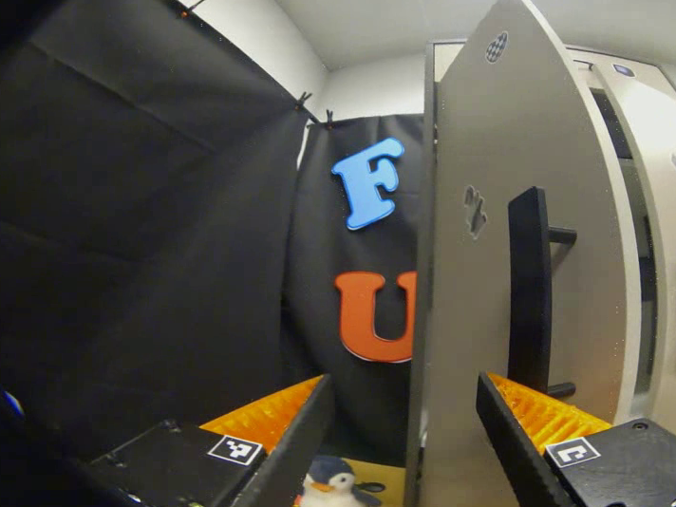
**Between the point at x=202, y=213 and the point at x=296, y=260, which is nearer the lens?
(a) the point at x=202, y=213 (b) the point at x=296, y=260**
a

**What's the front-to-back distance from the point at x=175, y=170 to the point at x=403, y=401, relative to the camera?
(a) 0.18 m (b) 0.33 m (c) 0.05 m (d) 0.10 m**
a

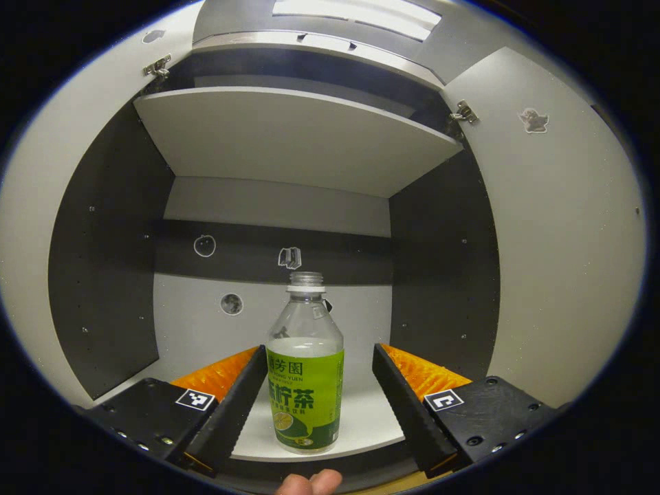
**Between the point at x=162, y=376 and the bottle located at x=305, y=385, which is nearer the lens?
(a) the point at x=162, y=376 (b) the bottle located at x=305, y=385**
b

**What's the front-to-back distance from the point at x=471, y=190 to the point at x=394, y=232, relative to the camera?
(a) 0.29 m (b) 0.12 m (c) 0.19 m (d) 0.08 m**
c

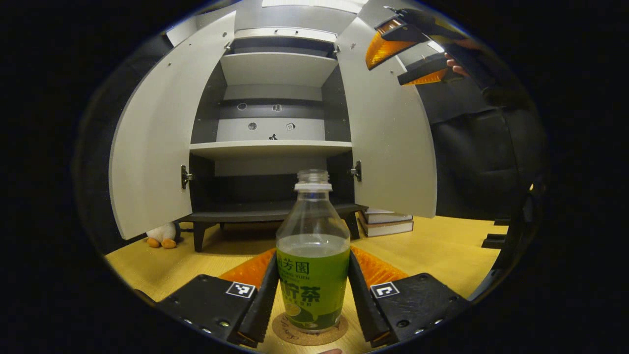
**Between the white cabinet located at x=275, y=64 and the point at x=337, y=230, which is nearer the lens?
(a) the white cabinet located at x=275, y=64 (b) the point at x=337, y=230**
b

**What's the front-to-back distance from the point at x=258, y=243 to the point at x=333, y=192, relative to the camera?
(a) 0.10 m (b) 0.14 m (c) 0.21 m**
b

